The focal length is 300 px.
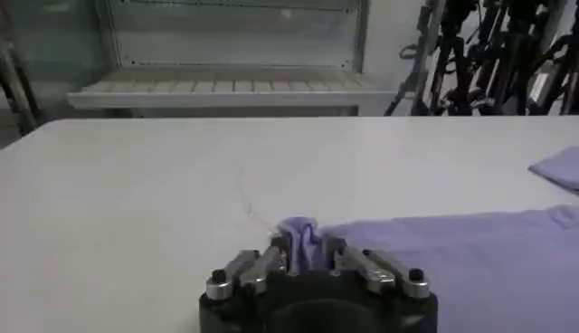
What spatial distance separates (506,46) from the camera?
1.064 meters

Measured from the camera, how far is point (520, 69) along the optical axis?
1.163 m

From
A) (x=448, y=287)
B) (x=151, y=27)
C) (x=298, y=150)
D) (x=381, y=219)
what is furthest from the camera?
(x=151, y=27)

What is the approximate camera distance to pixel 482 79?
3.473 ft

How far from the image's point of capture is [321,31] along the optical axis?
112.7 cm

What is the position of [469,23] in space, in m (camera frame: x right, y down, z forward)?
(0.591, -0.484, 0.978)

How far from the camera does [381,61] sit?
118.2 cm

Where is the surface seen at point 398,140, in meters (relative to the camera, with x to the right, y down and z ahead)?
(0.153, -0.042, 0.423)

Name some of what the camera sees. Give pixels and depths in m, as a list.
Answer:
- shirt (471,261): 0.219 m

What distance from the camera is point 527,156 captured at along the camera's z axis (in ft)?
1.292

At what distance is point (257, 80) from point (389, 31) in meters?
0.577

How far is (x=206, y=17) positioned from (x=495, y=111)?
3.604 feet

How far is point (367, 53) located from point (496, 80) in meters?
0.487

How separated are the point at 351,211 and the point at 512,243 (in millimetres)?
129

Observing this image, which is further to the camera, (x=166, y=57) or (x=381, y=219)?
(x=166, y=57)

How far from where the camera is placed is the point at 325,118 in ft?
1.596

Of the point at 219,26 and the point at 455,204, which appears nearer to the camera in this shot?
the point at 455,204

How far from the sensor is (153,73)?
0.992m
